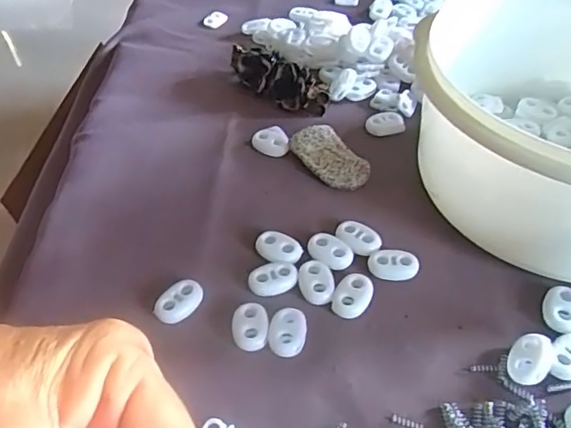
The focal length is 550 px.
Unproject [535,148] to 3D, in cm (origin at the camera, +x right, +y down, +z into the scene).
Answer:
(8.9, -2.3, 19.5)

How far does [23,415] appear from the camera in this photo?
144mm

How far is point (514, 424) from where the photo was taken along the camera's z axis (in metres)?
0.199

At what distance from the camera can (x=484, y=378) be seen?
217mm

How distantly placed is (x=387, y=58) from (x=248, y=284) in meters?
0.188

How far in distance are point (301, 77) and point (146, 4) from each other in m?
0.184

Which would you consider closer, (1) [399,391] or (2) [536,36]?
(1) [399,391]

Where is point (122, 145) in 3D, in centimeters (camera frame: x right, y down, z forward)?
(-9.4, -3.9, 31.5)

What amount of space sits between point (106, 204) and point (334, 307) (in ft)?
0.428

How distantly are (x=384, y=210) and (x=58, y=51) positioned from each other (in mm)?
1628

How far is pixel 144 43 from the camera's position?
39.9 cm

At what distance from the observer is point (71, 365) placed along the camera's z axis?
0.157 m

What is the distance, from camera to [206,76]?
1.218 feet

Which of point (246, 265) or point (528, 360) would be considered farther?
point (246, 265)

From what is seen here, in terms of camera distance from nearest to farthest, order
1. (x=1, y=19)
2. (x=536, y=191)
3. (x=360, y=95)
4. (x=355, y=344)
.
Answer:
(x=536, y=191) < (x=355, y=344) < (x=360, y=95) < (x=1, y=19)

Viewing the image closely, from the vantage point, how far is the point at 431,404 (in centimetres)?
21.0

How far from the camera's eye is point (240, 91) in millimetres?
355

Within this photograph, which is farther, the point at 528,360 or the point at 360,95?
the point at 360,95

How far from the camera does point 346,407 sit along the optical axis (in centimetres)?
20.9

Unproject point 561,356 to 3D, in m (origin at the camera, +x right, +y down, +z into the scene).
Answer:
(0.108, 0.055, 0.215)

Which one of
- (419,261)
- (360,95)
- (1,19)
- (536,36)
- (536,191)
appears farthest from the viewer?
(1,19)

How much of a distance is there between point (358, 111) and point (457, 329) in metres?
0.159

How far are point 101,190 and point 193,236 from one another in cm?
6.1
